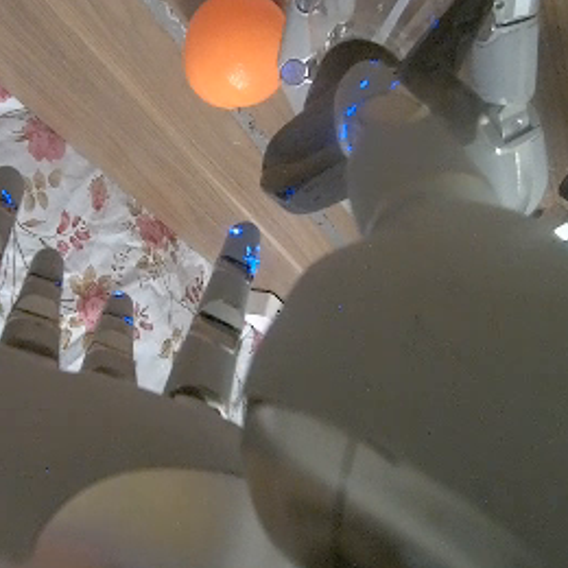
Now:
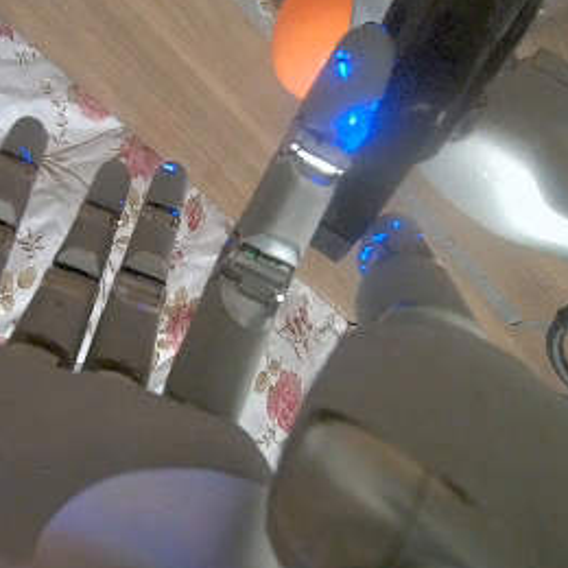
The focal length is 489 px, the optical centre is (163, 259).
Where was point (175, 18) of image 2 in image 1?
[85, 12]
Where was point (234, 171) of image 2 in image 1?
[139, 156]
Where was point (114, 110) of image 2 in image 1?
[15, 91]
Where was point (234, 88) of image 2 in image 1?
[141, 81]
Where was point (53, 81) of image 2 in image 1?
out of view
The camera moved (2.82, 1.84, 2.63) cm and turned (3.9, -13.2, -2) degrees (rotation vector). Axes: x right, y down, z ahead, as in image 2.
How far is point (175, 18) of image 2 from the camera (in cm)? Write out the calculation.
Same point in image 1: (85, 12)
Lens distortion: small, but non-square pixels can throw off triangulation
Depth ≈ 40.4 cm
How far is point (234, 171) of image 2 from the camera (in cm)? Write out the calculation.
Same point in image 1: (139, 156)
Lens distortion: small, but non-square pixels can throw off triangulation
Depth ≈ 56.4 cm
